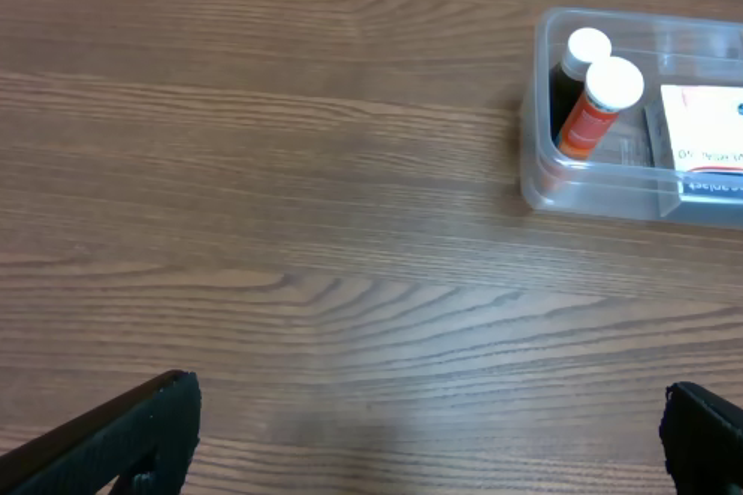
| the white cap near (615, 78) lateral side vs the fingertips | right |
| forward gap from the jaw tips along the tool axis to the white cap near (615, 78) (cm) | 22 |
